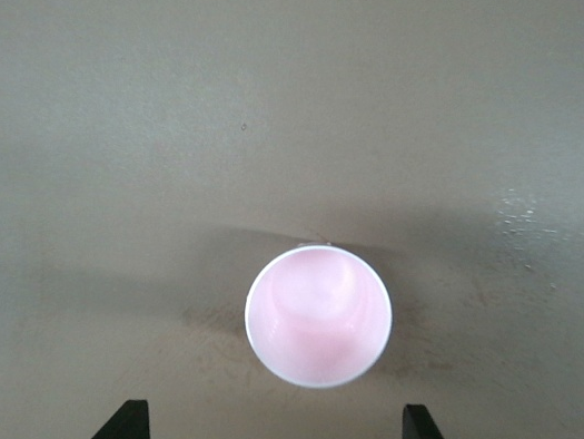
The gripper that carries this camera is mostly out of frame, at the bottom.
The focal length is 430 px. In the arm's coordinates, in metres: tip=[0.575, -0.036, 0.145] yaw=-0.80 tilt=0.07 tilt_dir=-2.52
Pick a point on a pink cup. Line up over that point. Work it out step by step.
Pink cup: at (319, 315)
Where the gripper would land: (291, 318)
Gap right in the image ~ 0.020 m
Gap up in the image ~ 0.002 m
Image right, in the arm's axes = (cos(yaw), sin(yaw)) = (cos(-0.80), sin(-0.80)) = (0.697, -0.717)
Image up, in the arm's axes = (-sin(yaw), cos(yaw)) = (0.717, 0.697)
Move = gap right * image right + gap up * image up = 0.020 * (0.697, -0.717) + 0.002 * (0.717, 0.697) = (0.015, -0.013) m
Target = tip + move = (0.575, -0.036) + (0.015, -0.013) = (0.590, -0.049) m
Length of the move = sqrt(0.015**2 + (-0.013)**2) = 0.01985 m
Lined up before the move (within 0.02 m)? 0.01985 < 0.02, so yes
